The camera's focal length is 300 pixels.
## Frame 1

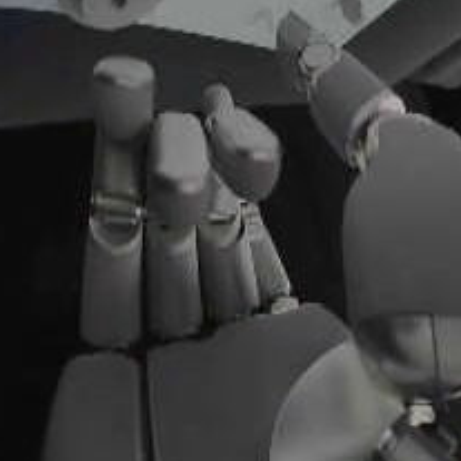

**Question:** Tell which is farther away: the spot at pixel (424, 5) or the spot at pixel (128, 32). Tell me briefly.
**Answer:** The spot at pixel (424, 5) is farther.

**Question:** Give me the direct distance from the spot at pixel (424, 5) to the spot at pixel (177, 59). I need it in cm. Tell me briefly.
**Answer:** Approximately 33.5 centimetres.

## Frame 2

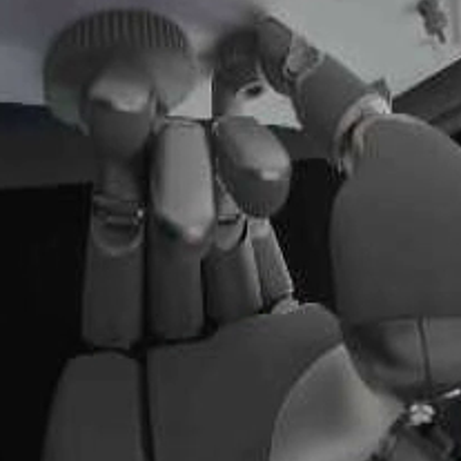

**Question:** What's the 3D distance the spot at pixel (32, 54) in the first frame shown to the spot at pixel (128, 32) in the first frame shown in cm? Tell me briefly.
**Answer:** The distance is about 6.7 centimetres.

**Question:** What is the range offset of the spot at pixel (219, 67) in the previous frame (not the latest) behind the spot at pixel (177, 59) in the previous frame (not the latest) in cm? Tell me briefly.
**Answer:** It's 3.9 centimetres deeper.

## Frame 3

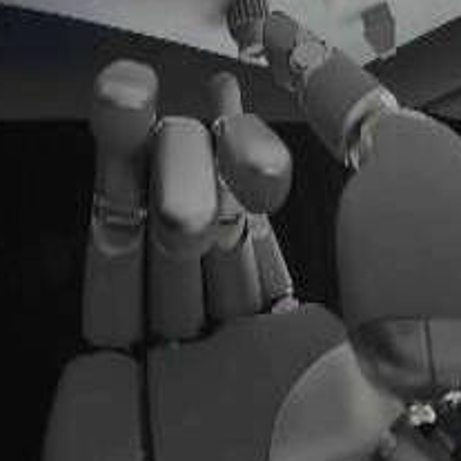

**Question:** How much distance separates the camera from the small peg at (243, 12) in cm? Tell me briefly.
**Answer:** Depth: 11.6 centimetres.

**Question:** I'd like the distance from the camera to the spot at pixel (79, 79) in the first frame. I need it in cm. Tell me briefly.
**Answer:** That's 20.8 centimetres.

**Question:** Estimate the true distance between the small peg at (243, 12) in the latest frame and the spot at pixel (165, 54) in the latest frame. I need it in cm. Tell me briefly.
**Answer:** They're about 6.8 centimetres apart.

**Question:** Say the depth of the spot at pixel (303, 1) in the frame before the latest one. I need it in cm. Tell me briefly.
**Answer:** I'd estimate 10.1 centimetres.

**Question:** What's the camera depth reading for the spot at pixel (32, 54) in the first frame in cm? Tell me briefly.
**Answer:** Looks like 16.3 centimetres.

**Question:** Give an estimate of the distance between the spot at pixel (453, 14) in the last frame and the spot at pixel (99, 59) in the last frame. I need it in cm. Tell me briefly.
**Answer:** ~25.2 centimetres

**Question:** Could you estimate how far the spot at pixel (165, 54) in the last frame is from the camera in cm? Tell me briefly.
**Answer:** I'd say 16.6 centimetres.

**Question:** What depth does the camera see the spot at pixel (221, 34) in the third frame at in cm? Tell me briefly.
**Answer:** Its depth is about 14.5 centimetres.

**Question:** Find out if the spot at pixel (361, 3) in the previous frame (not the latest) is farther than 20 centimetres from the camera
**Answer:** no

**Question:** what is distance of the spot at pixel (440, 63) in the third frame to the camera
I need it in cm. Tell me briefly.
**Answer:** Estimated at 29.1 centimetres.

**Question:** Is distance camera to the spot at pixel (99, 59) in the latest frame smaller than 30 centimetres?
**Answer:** yes

